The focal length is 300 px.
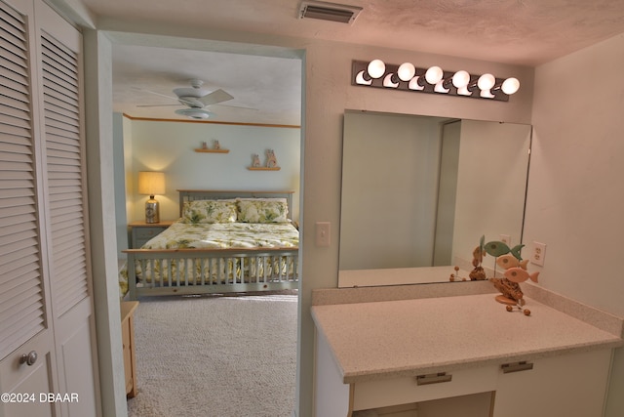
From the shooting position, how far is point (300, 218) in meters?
1.49

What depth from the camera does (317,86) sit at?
139 cm

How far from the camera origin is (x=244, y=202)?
15.7 ft

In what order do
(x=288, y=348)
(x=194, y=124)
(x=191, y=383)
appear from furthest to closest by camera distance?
1. (x=194, y=124)
2. (x=288, y=348)
3. (x=191, y=383)

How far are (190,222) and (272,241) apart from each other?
1631mm

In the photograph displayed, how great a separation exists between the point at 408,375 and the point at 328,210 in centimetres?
77

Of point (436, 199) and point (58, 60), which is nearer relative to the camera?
point (58, 60)

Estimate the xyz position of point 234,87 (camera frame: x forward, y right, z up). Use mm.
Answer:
(2912, -764, 1192)

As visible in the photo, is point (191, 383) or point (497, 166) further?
point (191, 383)

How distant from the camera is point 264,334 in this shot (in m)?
2.70

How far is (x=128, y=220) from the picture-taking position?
4.57 metres

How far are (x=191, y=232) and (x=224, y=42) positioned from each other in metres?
2.95

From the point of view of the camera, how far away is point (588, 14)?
1.11 meters

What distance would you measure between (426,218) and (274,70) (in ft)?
5.56

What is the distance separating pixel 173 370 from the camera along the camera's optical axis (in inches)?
86.0

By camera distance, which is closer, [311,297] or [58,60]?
[58,60]

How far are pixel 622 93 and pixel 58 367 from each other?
8.21 ft

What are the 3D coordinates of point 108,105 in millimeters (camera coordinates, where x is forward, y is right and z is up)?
(1380, -950, 478)

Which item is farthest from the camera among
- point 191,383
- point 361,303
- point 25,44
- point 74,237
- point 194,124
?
point 194,124

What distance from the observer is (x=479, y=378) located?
3.63 ft

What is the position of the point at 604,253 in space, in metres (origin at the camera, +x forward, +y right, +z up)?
(1.30, 1.29, -0.20)

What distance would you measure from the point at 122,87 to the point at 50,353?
107 inches

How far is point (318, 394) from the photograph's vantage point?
1466 mm
